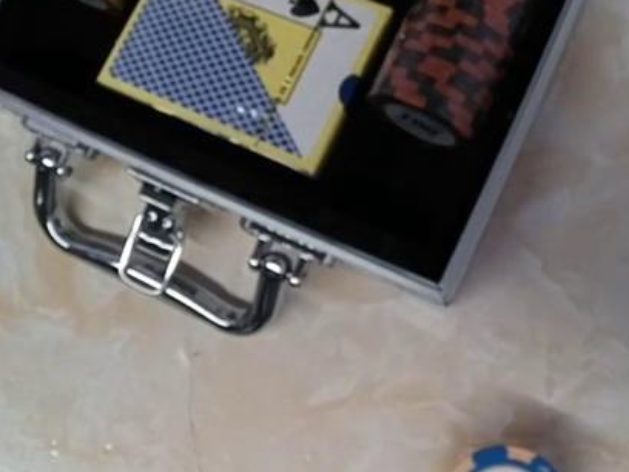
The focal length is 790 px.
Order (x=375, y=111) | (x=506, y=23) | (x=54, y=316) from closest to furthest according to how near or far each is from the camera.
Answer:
1. (x=506, y=23)
2. (x=375, y=111)
3. (x=54, y=316)

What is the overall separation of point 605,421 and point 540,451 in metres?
0.02

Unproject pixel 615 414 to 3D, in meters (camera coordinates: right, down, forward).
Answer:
(0.102, 0.060, 0.252)

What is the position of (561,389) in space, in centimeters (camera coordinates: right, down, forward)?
(8.4, 5.2, 25.7)

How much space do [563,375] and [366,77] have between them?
0.12 metres

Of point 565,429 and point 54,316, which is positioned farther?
point 54,316

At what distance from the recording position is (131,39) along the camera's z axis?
0.921 feet

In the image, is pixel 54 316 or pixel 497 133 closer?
pixel 497 133

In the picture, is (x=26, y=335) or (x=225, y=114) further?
(x=26, y=335)

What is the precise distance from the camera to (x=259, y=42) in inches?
10.64

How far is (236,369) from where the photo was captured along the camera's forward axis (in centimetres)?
27.8

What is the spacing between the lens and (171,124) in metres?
0.27

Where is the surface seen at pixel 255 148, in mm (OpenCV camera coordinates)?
(-20, -29, 264)

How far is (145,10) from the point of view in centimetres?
28.2

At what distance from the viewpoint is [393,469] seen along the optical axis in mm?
262

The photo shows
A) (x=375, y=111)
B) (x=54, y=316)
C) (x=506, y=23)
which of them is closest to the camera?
(x=506, y=23)

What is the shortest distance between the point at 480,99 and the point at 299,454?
135 mm

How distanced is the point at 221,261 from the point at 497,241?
9.9cm

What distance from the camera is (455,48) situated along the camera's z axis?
0.24 meters

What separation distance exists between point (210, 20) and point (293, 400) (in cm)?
13.8

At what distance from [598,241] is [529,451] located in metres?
0.08

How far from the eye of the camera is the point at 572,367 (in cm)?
25.8

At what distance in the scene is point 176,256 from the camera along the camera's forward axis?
0.890 feet
